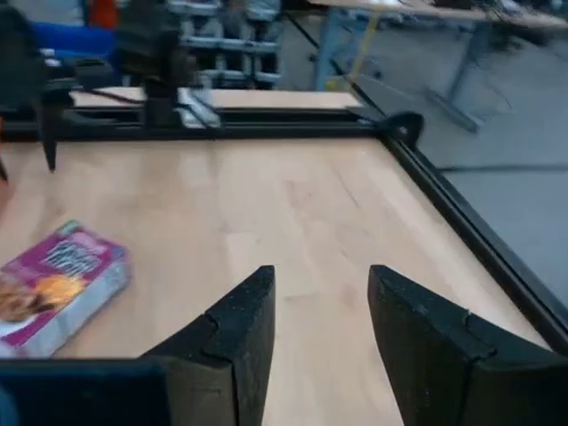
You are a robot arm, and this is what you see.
Gripper needs to face the purple Raisin Bran box at [17, 315]. What's the shift across and up/down?
Answer:
21.1 cm to the left and 11.5 cm down
Does the TCP fall short of the purple Raisin Bran box at [17, 315] after 30 cm along its heading? Write 1 for yes and 0 for no.
Answer:
0
